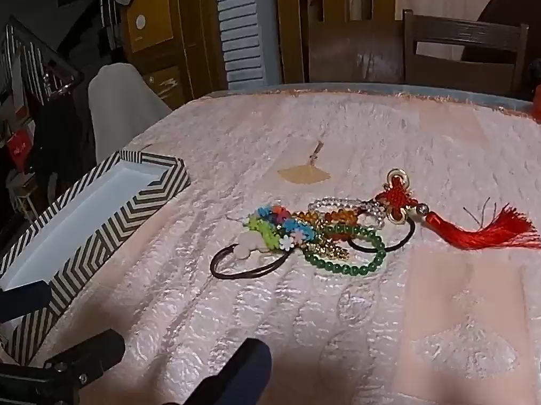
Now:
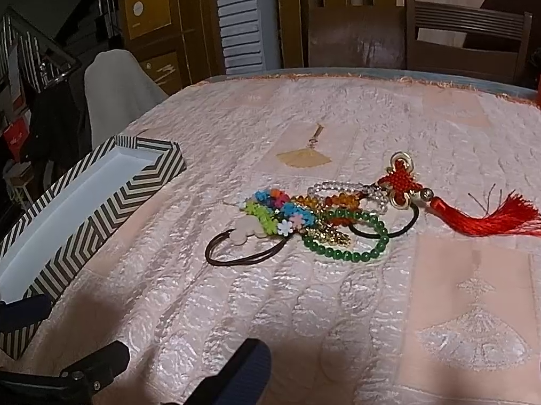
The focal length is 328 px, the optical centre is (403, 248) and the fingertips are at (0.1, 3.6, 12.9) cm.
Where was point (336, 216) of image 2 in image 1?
[335, 231]
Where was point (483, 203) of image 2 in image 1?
[478, 217]
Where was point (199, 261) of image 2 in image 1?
[204, 275]
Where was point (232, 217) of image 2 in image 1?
[235, 232]
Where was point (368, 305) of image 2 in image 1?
[365, 316]
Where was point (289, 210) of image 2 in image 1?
[291, 226]
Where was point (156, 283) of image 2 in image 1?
[162, 295]
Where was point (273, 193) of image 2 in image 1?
[275, 209]
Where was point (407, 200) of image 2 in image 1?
[404, 215]
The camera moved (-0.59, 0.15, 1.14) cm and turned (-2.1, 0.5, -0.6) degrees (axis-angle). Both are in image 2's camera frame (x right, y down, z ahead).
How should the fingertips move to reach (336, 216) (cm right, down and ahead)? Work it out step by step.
Match in image 1: (335, 231)
Lens distortion: small
Corrected for the turn = (335, 231) rotated by (2.1, -0.5, 0.6) degrees = (332, 218)
Disparity in x = 332 - 336 = -4 px, too small to triangulate
Estimated depth: about 27.5 cm
Right of the camera: about -5.8 cm
Down from the camera: about -2.8 cm
Offset = (right, down, depth) - fingertips = (-5.8, -2.8, 27.5) - (0.1, 3.6, 12.9) = (-5.9, -6.4, 14.6) cm
Between the fingers? no
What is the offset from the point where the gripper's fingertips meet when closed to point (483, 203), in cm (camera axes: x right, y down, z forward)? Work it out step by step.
Match in image 1: (478, 217)
Lens distortion: small
Corrected for the turn = (478, 217) rotated by (2.1, -0.5, 0.6) degrees = (476, 206)
Disparity in x = 476 - 483 = -7 px, too small to triangulate
Estimated depth: about 31.1 cm
Right of the camera: about 7.8 cm
Down from the camera: about -4.4 cm
Offset = (right, down, depth) - fingertips = (7.8, -4.4, 31.1) - (0.1, 3.6, 12.9) = (7.7, -8.0, 18.2) cm
Between the fingers? no
